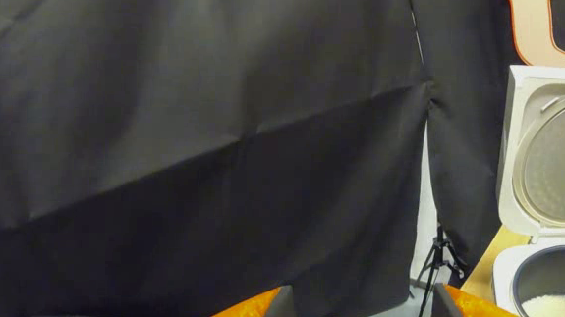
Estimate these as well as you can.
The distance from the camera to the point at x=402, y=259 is 1.17 m.
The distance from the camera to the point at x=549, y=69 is 0.24 m.
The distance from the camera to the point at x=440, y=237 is 1.11 m.
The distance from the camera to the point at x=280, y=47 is 0.55 m.
